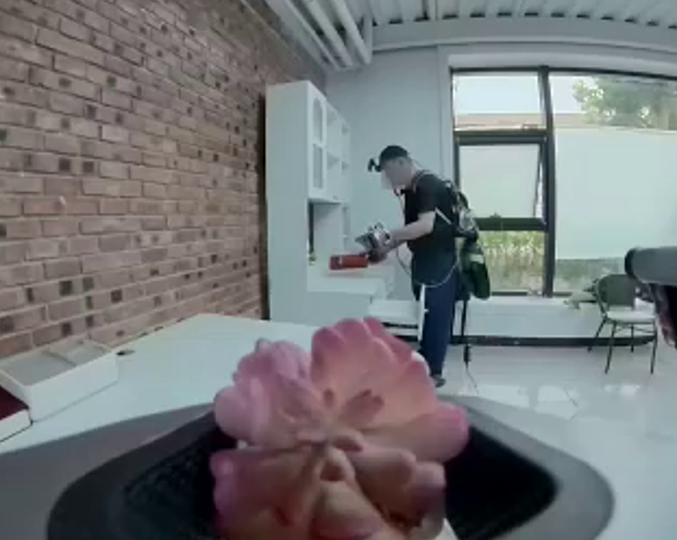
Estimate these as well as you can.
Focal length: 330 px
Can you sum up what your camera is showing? It shows a pink flower-like object close up at the gripper, in a bright room where a person with a backpack is working near a white cabinet.
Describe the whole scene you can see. A pink, petal-like object is right in front of the camera, with a dark gripper around it and a white surface behind. Further back, a person in a dark cap and black shirt stands beside a white cabinet, wearing a backpack and holding a device. The room has a brick wall on the left, large windows, a chair on the right and a shiny pale floor.
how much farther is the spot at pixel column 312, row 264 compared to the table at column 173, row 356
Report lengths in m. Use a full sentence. From the viewpoint, the spot at pixel column 312, row 264 is farther than the table at column 173, row 356 by approximately 1.25 m.
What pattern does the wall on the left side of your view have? It has a brick pattern, with reddish-brown bricks and some darker ones scattered among them.
